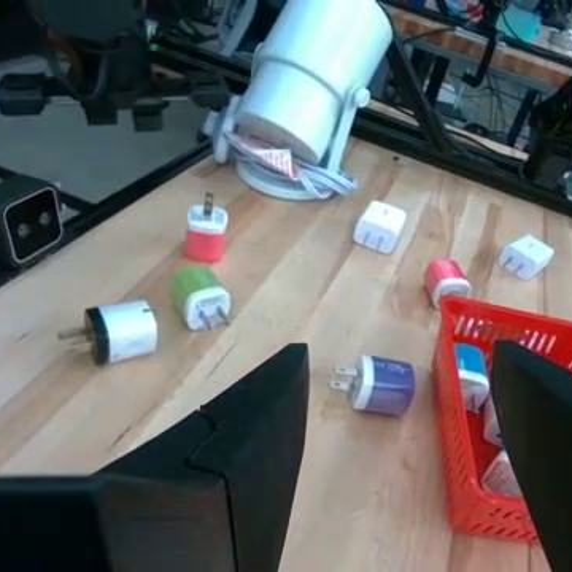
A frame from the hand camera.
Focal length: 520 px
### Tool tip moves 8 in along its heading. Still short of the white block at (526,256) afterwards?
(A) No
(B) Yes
B

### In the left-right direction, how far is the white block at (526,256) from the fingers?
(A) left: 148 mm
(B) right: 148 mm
B

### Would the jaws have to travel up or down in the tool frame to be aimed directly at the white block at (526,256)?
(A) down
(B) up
A

